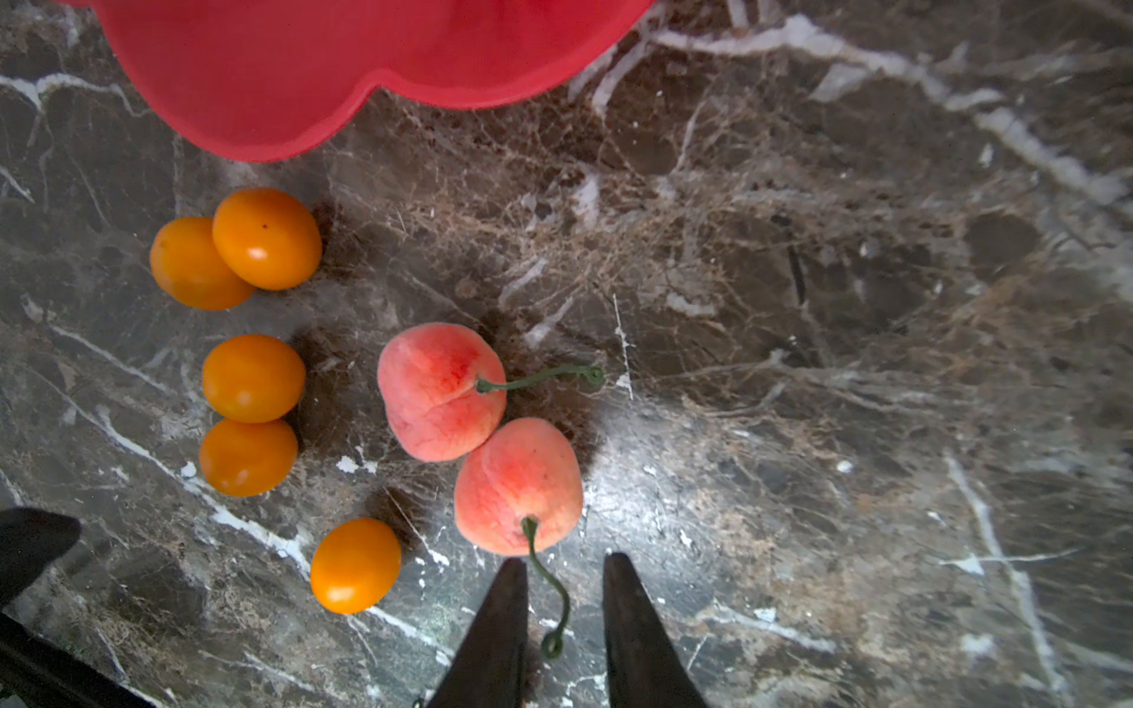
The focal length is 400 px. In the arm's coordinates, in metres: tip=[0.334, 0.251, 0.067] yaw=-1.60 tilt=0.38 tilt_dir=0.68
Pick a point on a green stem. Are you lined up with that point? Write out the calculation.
Green stem: pixel (552, 642)
Where the gripper would land: (604, 471)
Gap right in the picture ≈ -0.021 m
Gap up in the picture ≈ -0.077 m
Picture right, in the arm's axes = (cos(yaw), sin(yaw)) = (cos(-1.60), sin(-1.60)) = (-0.029, -1.000)
Picture up, in the arm's axes = (-sin(yaw), cos(yaw)) = (1.000, -0.029)
Move = gap right × picture right + gap up × picture up = -0.021 × (-0.029, -1.000) + (-0.077) × (1.000, -0.029) = (-0.076, 0.023) m
Target = tip + move = (0.334, 0.251) + (-0.076, 0.023) = (0.258, 0.274) m
Length of the move = √((-0.076)² + 0.023²) = 0.079 m
Lined up (within 0.02 m)? 0.079 ≥ 0.02, so no
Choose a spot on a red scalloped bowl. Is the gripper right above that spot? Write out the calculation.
Red scalloped bowl: pixel (257, 75)
Where the gripper would land: (604, 471)
Gap right in the picture ≈ -0.095 m
Gap up in the picture ≈ 0.117 m
Picture right, in the arm's axes = (cos(yaw), sin(yaw)) = (cos(-1.60), sin(-1.60)) = (-0.029, -1.000)
Picture up, in the arm's axes = (-sin(yaw), cos(yaw)) = (1.000, -0.029)
Move = gap right × picture right + gap up × picture up = -0.095 × (-0.029, -1.000) + 0.117 × (1.000, -0.029) = (0.120, 0.092) m
Target = tip + move = (0.334, 0.251) + (0.120, 0.092) = (0.454, 0.343) m
Length of the move = √(0.120² + 0.092²) = 0.151 m
Lined up (within 0.02 m)? 0.151 ≥ 0.02, so no
